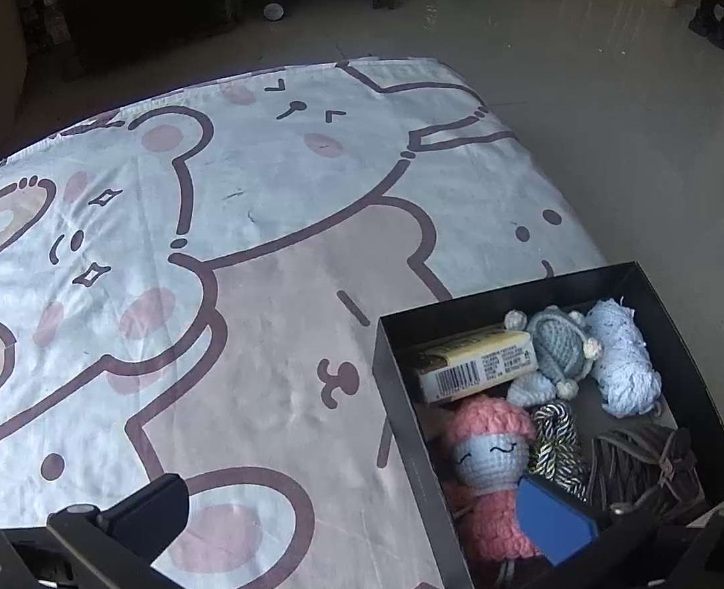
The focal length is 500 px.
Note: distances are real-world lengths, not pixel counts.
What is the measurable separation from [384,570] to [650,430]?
0.616ft

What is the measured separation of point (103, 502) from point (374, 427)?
193mm

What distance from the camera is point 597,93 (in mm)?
920

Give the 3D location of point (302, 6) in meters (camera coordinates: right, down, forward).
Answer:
(-0.143, -0.731, 1.098)

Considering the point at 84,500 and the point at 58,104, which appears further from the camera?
the point at 58,104

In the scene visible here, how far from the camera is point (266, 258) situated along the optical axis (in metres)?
0.397

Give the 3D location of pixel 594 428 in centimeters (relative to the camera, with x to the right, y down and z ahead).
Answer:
(16.9, 9.2, 32.2)

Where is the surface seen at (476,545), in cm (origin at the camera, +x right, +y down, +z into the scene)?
(6.3, 13.3, 23.8)

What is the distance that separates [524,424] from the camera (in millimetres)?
269

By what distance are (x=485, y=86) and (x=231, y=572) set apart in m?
0.912

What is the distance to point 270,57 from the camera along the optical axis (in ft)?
3.101

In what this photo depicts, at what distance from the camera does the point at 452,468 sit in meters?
0.277

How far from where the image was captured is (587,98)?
901mm

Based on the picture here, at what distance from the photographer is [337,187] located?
446mm

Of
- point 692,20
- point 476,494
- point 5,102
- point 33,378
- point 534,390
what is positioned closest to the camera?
point 476,494

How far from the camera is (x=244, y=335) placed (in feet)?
1.166

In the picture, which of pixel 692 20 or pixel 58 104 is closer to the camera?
pixel 58 104

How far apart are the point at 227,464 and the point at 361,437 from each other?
90mm

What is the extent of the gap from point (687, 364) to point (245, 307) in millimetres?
322

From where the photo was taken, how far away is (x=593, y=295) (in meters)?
0.346

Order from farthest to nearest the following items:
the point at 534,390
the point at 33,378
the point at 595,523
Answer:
1. the point at 33,378
2. the point at 534,390
3. the point at 595,523

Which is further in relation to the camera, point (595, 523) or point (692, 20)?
point (692, 20)

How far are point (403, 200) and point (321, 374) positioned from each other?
7.24 inches
